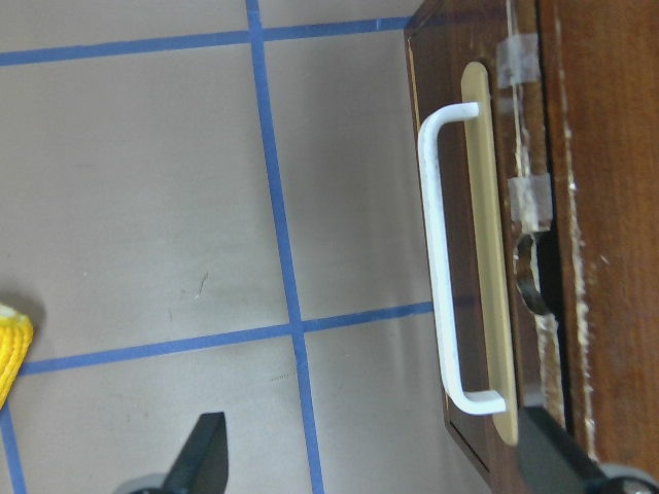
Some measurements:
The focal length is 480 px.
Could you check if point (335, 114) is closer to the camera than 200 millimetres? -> No.
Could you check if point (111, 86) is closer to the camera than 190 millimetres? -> No.
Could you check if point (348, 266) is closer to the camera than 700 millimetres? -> Yes.
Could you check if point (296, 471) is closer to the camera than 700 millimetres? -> Yes.
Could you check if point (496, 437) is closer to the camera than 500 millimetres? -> Yes.
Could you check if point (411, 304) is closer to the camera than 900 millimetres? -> Yes.
